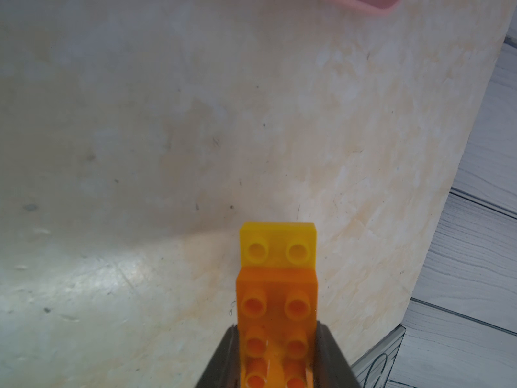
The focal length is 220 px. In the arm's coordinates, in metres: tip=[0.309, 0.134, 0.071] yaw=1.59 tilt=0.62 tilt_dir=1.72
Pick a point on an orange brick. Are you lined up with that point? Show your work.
Orange brick: pixel (276, 296)
Going straight down, the gripper lands at: (280, 330)
Offset right in the image ≈ -0.005 m
Offset up in the image ≈ 0.023 m
Image right, in the arm's axes = (cos(yaw), sin(yaw)) = (cos(1.59), sin(1.59)) = (-0.019, 1.000)
Image up, in the arm's axes = (-sin(yaw), cos(yaw)) = (-1.000, -0.019)
Move = offset right × image right + offset up × image up = -0.005 × (-0.019, 1.000) + 0.023 × (-1.000, -0.019) = (-0.023, -0.005) m
Target = tip + move = (0.309, 0.134) + (-0.023, -0.005) = (0.286, 0.129) m
Distance to move = √((-0.023)² + (-0.005)²) = 0.024 m
Lined up (within 0.02 m)? 0.024 ≥ 0.02, so no
